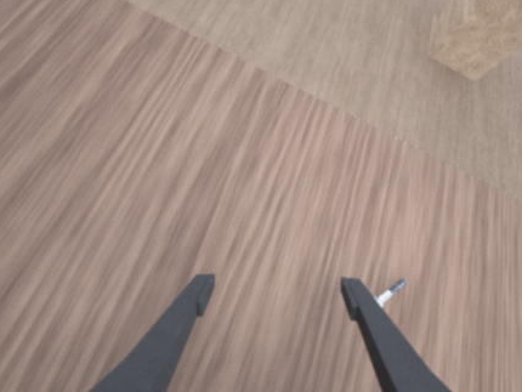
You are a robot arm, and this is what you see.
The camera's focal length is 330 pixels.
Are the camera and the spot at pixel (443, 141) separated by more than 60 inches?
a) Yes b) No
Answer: b)
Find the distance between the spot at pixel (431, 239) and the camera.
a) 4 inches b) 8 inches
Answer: b)
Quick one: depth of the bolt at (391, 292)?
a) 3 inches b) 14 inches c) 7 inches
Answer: c)
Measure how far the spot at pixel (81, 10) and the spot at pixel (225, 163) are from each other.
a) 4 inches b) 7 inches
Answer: a)
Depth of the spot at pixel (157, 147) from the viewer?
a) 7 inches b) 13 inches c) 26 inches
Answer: a)
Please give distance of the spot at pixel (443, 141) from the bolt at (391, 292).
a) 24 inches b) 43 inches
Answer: b)
